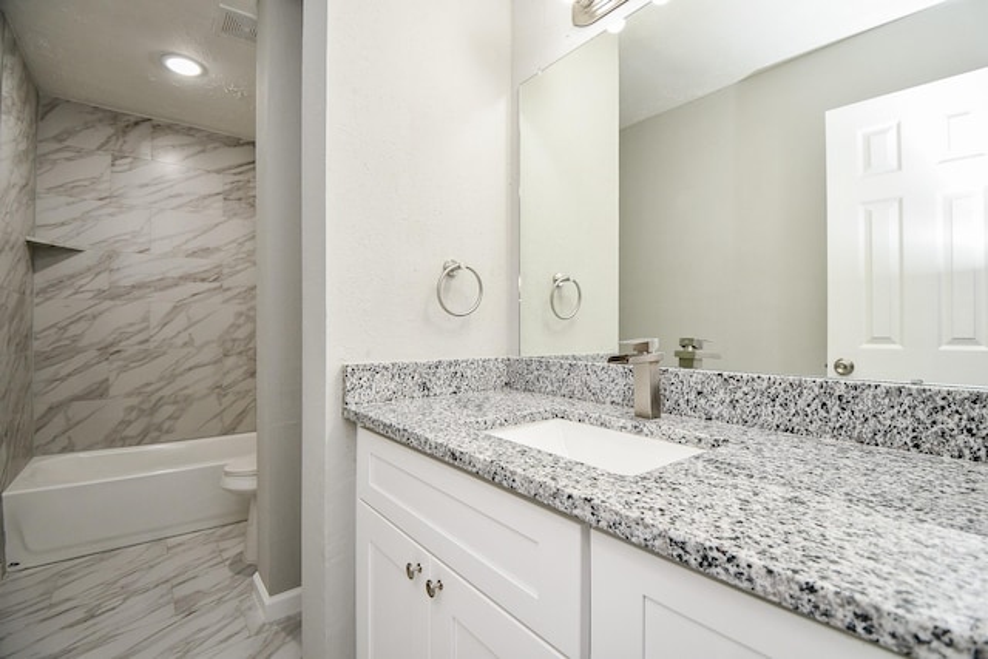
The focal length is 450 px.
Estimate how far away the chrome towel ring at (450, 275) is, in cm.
144.0
